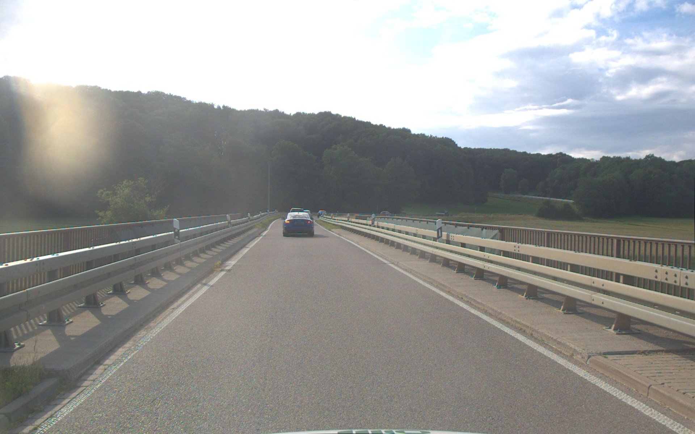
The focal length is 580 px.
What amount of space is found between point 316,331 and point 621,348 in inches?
132

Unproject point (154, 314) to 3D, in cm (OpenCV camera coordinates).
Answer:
(-279, 136, 821)

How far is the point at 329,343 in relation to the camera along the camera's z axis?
21.0 feet

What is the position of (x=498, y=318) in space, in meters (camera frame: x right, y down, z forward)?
(1.95, 1.34, 7.86)

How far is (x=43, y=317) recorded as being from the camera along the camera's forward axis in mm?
7027

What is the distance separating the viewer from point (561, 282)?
310 inches

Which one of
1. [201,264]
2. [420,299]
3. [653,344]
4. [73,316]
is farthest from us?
[201,264]

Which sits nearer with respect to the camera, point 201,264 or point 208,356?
point 208,356

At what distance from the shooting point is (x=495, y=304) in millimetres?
8737

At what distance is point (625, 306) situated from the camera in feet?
24.5

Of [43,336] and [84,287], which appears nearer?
[43,336]

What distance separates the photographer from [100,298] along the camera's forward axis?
28.2ft

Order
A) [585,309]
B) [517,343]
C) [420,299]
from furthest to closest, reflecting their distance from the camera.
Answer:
1. [420,299]
2. [585,309]
3. [517,343]

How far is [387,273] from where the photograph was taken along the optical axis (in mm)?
13170

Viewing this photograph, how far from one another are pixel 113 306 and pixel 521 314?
558 centimetres

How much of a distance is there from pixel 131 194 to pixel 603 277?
150ft

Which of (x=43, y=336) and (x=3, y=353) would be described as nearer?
(x=3, y=353)

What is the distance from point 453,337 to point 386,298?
9.28ft

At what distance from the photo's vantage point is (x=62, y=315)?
7.26m

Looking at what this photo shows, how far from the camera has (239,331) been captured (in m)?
7.01

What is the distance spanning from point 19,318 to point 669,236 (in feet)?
25.3

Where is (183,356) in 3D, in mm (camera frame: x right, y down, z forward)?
(-1714, 1379, 5895)

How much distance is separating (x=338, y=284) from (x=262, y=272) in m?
2.83
